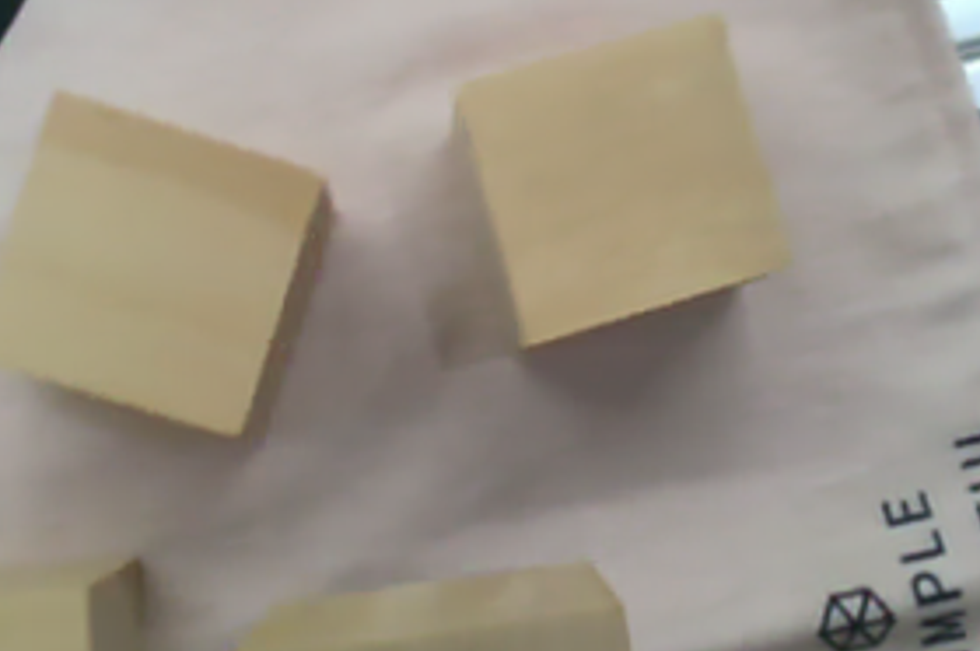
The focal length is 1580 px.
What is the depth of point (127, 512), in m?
0.386
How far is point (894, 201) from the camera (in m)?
0.393
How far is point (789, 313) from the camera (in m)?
0.393
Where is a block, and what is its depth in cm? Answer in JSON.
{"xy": [614, 145], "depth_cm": 33.8}
